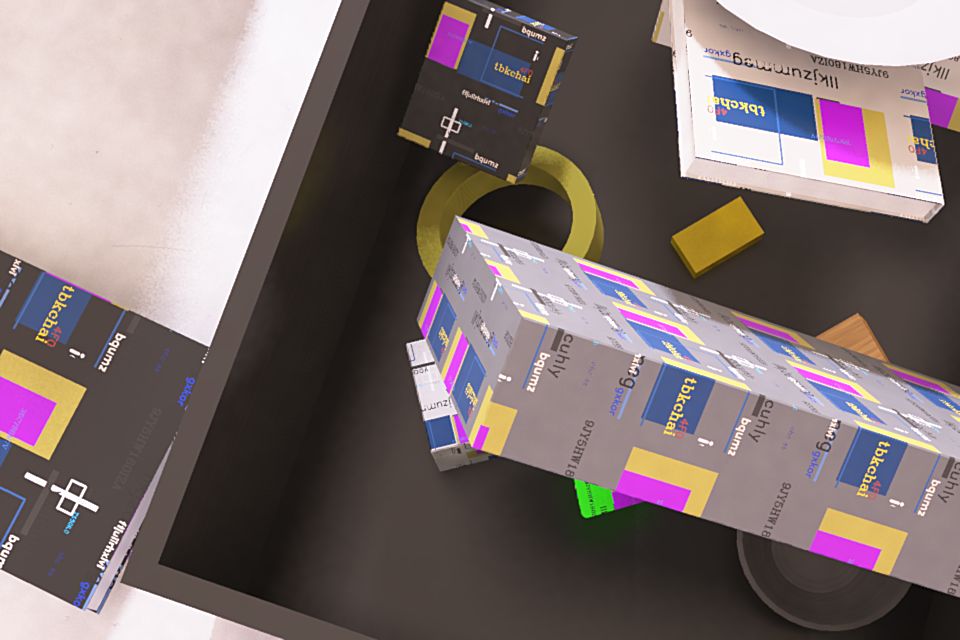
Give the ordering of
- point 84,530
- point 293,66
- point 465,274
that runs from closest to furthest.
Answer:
point 465,274
point 84,530
point 293,66

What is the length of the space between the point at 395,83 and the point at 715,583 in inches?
13.27

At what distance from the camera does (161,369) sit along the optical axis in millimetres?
991

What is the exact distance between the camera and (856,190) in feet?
2.711

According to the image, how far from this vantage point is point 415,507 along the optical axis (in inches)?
39.10

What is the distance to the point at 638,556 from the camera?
98.0 centimetres

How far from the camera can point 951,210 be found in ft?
3.343

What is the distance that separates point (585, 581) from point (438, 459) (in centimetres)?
11.3

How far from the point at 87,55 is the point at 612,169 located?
33.8 centimetres

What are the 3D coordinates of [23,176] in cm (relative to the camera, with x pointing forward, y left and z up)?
(105.6, 28.3, 8.9)

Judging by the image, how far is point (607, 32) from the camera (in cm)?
105.6

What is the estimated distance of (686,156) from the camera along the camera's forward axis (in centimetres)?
81.5

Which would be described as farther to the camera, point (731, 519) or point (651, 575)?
point (651, 575)

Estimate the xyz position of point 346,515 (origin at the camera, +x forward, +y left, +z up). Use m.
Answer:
(0.994, 0.078, -0.114)

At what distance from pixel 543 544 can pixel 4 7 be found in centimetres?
48.2

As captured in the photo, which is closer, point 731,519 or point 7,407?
point 731,519

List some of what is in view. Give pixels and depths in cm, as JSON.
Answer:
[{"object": "block", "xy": [717, 237], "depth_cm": 100.8}]

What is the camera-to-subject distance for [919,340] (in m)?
1.002
